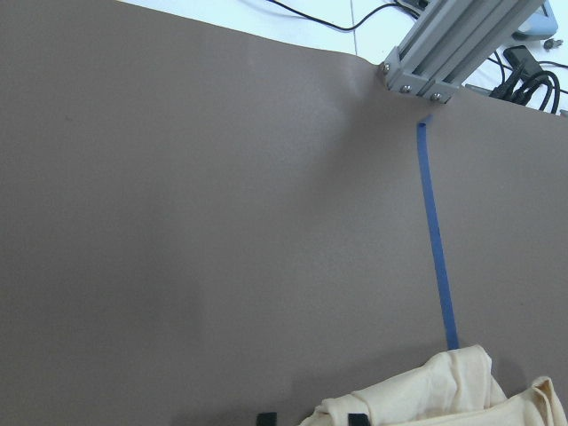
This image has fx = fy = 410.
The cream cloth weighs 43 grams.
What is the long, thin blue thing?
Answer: It is a strip of blue tape on the table.
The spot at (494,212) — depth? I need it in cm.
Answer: 36.2 cm
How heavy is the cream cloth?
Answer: 43 grams
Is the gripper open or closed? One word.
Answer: Open
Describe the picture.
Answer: A cream cloth lies at the bottom edge of a grey-brown table marked with a blue strip, with black gripper tips just in view below and a metal beam and black cables at the top right.
